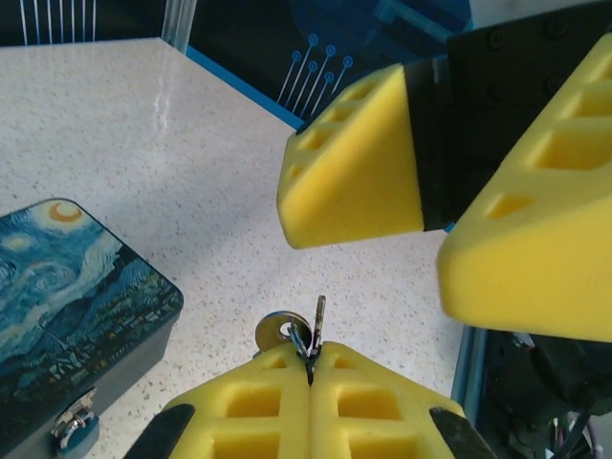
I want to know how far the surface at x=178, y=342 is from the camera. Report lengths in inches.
12.2 inches.
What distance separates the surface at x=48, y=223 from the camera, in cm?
25.2 centimeters.
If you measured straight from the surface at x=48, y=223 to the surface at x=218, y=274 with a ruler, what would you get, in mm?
159 millimeters.
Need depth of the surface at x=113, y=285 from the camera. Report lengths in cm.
24.0 centimeters.
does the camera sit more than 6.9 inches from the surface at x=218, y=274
Yes.
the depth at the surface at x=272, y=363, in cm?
7.9 centimeters.
